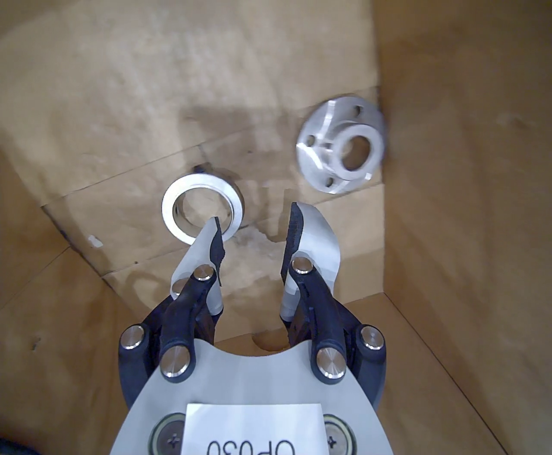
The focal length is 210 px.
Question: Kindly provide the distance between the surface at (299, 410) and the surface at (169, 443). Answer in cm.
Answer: 4.9 centimetres

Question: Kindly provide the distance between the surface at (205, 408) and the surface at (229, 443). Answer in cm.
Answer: 1.4 centimetres

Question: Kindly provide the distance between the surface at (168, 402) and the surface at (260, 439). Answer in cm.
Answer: 3.8 centimetres

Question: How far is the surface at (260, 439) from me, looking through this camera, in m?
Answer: 0.069 metres

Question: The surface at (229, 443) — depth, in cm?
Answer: 6.9 centimetres

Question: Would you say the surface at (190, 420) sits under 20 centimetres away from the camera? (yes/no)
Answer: yes

